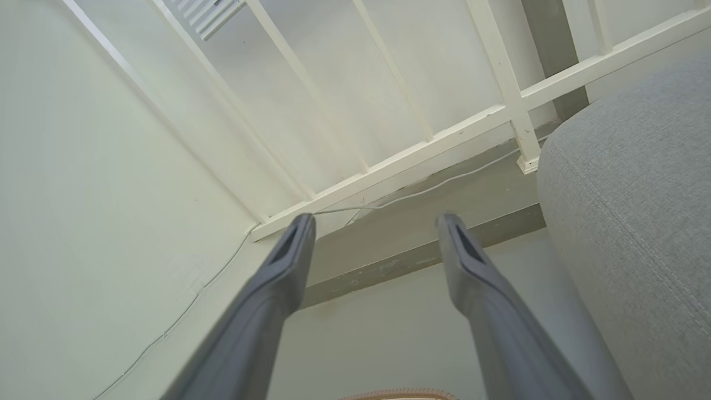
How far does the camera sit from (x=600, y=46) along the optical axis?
0.58 meters

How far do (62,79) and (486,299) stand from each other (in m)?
1.05

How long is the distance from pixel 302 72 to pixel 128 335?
34.36 inches

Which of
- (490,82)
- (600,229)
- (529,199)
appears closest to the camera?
(600,229)

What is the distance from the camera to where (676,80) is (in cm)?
28.7

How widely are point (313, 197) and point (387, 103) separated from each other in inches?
14.69

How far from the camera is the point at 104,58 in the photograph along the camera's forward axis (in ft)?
2.53

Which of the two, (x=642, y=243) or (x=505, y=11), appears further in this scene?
(x=505, y=11)

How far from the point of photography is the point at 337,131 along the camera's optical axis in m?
0.77

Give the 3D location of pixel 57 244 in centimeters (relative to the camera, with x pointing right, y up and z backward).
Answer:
(-74.9, -11.2, -76.3)

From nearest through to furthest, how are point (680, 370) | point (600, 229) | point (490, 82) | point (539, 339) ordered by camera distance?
point (539, 339) → point (680, 370) → point (600, 229) → point (490, 82)

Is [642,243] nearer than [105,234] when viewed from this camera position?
Yes

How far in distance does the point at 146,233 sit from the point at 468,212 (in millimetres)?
869

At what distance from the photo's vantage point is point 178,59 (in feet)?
2.77

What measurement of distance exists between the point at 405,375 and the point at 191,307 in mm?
692

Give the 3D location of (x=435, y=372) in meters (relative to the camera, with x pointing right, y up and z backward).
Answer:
(0.147, -0.318, -0.557)

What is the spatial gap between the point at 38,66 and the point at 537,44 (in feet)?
4.10

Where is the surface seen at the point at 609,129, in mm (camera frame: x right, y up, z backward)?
(269, 75, -309)

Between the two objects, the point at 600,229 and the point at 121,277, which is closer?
the point at 600,229

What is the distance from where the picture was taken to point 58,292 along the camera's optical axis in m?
0.78

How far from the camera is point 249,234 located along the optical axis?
98.8 centimetres

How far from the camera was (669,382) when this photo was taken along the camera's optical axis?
18.6 centimetres

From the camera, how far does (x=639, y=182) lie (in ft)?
0.81
